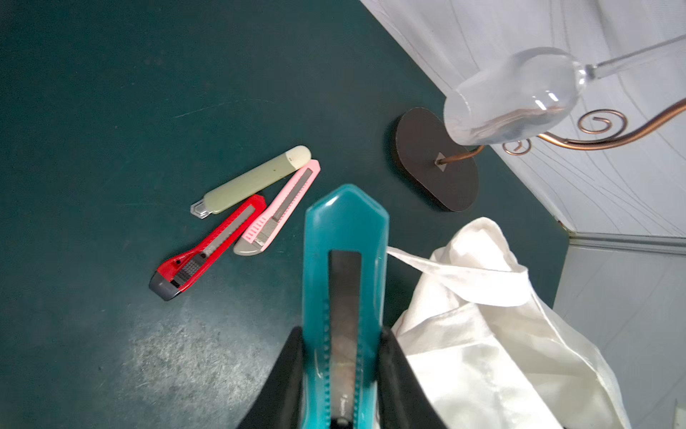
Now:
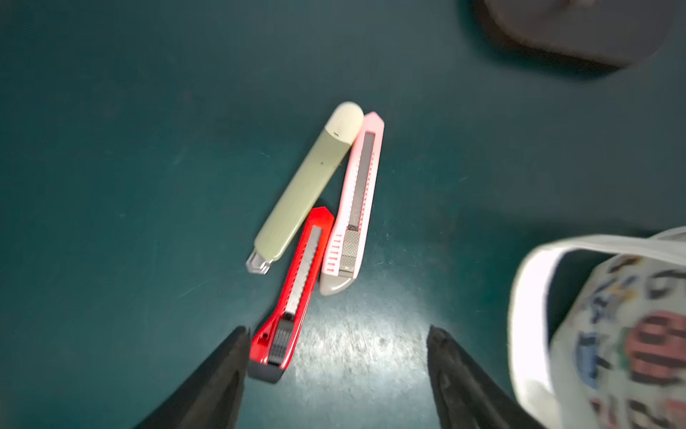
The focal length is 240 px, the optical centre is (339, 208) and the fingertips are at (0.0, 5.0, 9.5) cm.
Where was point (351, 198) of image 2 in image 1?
[282, 201]
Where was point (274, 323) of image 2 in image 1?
[190, 255]
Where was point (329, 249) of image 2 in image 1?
[253, 224]
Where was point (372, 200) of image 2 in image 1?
[294, 208]
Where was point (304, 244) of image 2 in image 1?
[238, 213]
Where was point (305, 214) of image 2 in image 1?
[248, 195]
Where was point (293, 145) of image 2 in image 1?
[260, 151]
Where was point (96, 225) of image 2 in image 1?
[90, 123]
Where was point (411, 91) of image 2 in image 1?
[342, 162]
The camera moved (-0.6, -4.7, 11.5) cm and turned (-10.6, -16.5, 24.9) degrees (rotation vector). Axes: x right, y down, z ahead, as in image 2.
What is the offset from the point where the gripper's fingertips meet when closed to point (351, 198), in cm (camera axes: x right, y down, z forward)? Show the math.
Match in image 1: (282, 201)
Lens distortion: small
With the camera's turn undone = (282, 201) rotated by (10.6, 16.5, -24.9) degrees = (343, 168)
Disparity in y = 168 − 198 = -30 px
Pixels from centre = 168 − 208 = -40 px
Depth = (focal length × move down − pixels from centre × move ahead) ÷ disparity = (240 × (-4.7) − (-40) × 11.5) ÷ (-30) = (-1128 − (-460)) ÷ (-30) = -668 ÷ (-30) = 22.3 cm
Right of the camera = (x − centre x) × depth ÷ focal length = (351 − 339) × 22.3 ÷ 240 = 1.1 cm
Down from the camera = (y − centre y) × depth ÷ focal length = (198 − 208) × 22.3 ÷ 240 = -0.9 cm
Offset = (right, down, depth) − fingertips = (1.1, -0.9, 22.3) − (0.0, 5.0, 9.5) = (1.1, -5.9, 12.8) cm
Between the fingers? no
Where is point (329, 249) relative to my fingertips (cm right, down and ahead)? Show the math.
Match in image 1: (253, 224)
Lens distortion: small
With the camera's turn undone = (253, 224) rotated by (10.6, 16.5, -24.9) degrees = (328, 199)
Disparity in y = 199 − 249 = -50 px
Pixels from centre = 199 − 208 = -9 px
Depth = (focal length × move down − pixels from centre × move ahead) ÷ disparity = (240 × (-4.7) − (-9) × 11.5) ÷ (-50) = (-1128 − (-103.5)) ÷ (-50) = -1024.5 ÷ (-50) = 20.5 cm
Right of the camera ≈ -0.9 cm
Down from the camera ≈ 3.3 cm
Offset = (right, down, depth) − fingertips = (-0.9, 3.3, 20.5) − (0.0, 5.0, 9.5) = (-0.9, -1.7, 11.0) cm
Between the fingers? no
